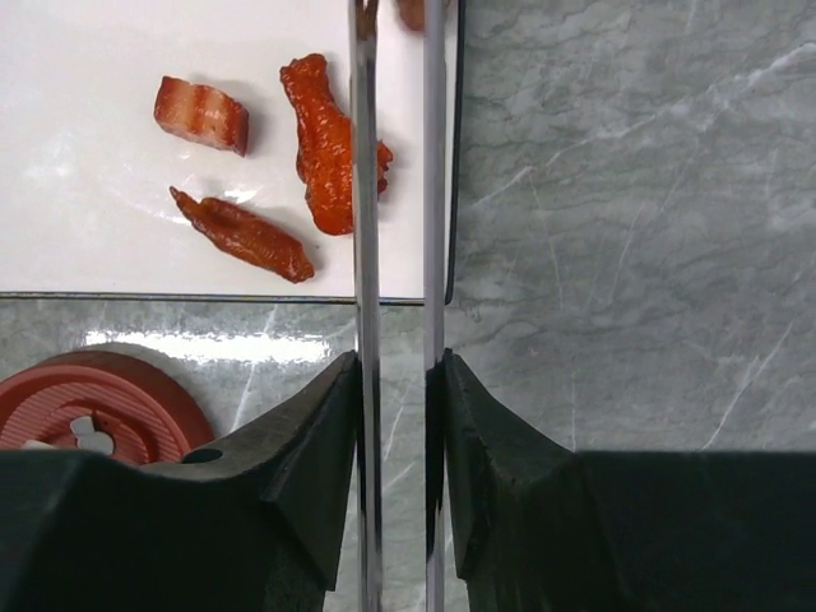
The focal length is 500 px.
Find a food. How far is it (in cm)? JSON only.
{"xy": [324, 128], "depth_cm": 19.5}
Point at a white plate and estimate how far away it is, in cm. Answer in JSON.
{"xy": [92, 223], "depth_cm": 21.7}
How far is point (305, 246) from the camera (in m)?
0.22
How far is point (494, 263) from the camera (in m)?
0.24
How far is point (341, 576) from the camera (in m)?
0.27
